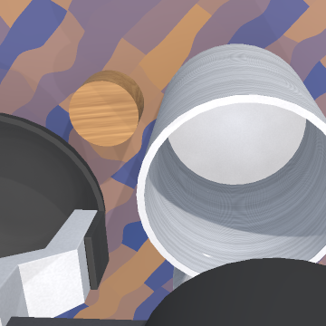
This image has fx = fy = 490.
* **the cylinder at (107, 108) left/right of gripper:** Left.
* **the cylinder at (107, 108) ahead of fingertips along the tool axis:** 9.9cm.
